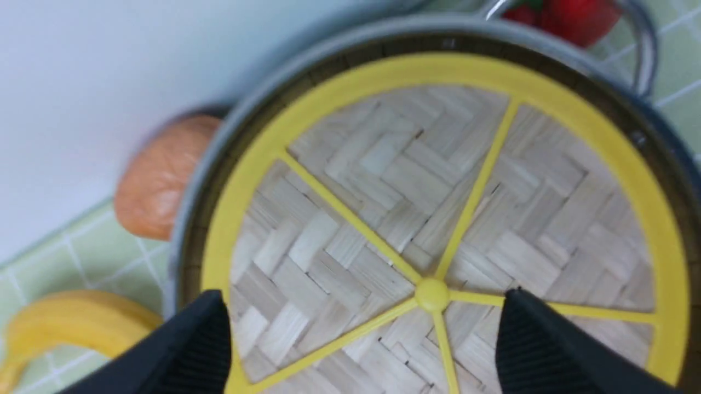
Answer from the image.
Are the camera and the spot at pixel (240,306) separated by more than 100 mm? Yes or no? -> Yes
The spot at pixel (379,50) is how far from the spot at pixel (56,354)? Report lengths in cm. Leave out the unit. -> 28.8
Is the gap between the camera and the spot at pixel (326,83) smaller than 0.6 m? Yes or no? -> Yes
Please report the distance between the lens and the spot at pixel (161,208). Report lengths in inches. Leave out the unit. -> 11.6
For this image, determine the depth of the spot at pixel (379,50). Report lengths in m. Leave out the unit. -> 0.260
